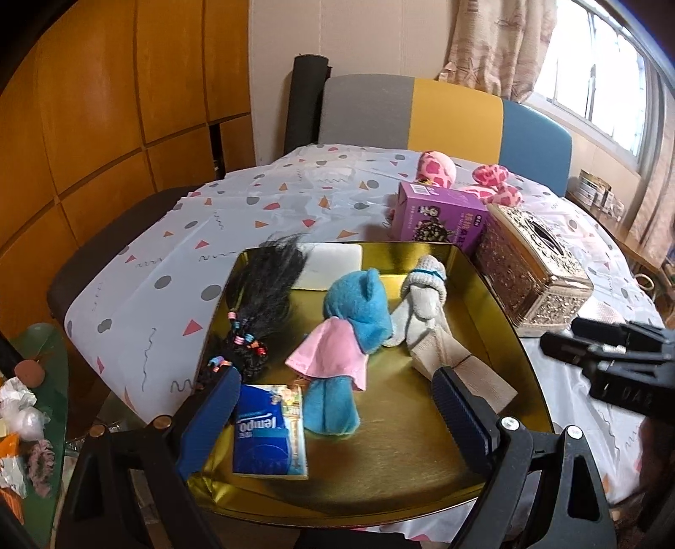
**So how far away from us is the chair at (422, 113) in this picture?
Options: 795mm | 1572mm | 402mm | 204mm**
795mm

**From where the camera stands, is the blue tissue pack at (265, 435) or the gold tray at (498, 304) closer?
Options: the blue tissue pack | the gold tray**
the blue tissue pack

**How much extra depth does the surface at (242, 180) have over the blue plush toy at (359, 312)?
Options: 292mm | 409mm**
409mm

**Let me know the depth of the purple box at (438, 215).
Options: 303mm | 475mm**
303mm

